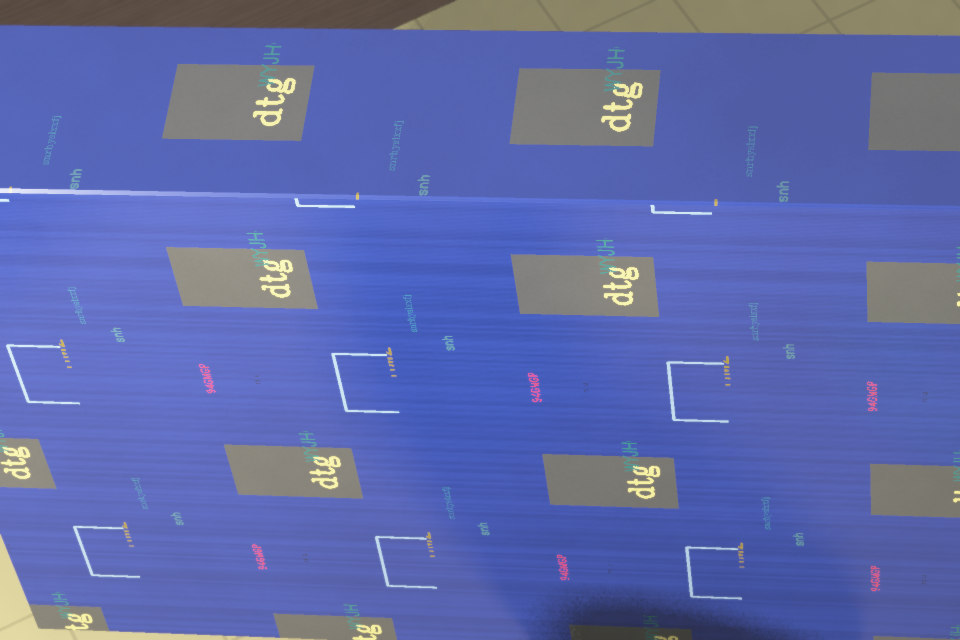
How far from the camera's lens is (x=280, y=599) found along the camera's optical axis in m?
0.97

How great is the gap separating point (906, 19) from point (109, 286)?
362mm

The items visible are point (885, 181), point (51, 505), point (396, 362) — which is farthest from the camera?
point (51, 505)

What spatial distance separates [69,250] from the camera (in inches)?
33.14

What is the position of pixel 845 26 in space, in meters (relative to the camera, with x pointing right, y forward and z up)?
(0.123, 1.110, 0.099)

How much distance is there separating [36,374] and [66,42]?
0.310ft

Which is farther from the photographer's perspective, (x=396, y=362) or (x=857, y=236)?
(x=396, y=362)

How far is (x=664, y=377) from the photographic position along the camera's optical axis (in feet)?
2.82

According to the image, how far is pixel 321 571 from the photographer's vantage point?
0.95 m

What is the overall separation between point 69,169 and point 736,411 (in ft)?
0.61

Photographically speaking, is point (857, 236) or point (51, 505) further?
point (51, 505)

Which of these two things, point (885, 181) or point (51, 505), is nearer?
point (885, 181)

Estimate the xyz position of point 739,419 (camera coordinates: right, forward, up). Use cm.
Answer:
(6.8, 87.0, -2.6)

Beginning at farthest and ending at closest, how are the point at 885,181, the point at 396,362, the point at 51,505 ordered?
1. the point at 51,505
2. the point at 396,362
3. the point at 885,181

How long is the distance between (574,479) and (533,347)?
0.06 m

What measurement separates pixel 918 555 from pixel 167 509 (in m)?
0.21

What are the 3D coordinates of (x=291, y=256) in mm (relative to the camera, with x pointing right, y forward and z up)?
(-48, 834, 16)

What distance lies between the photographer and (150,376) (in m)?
0.88

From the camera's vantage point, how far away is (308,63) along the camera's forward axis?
2.754 ft

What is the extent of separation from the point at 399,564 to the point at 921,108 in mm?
226

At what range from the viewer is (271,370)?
2.872 feet

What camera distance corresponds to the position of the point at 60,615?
99.1 centimetres

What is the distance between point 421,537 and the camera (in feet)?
3.06
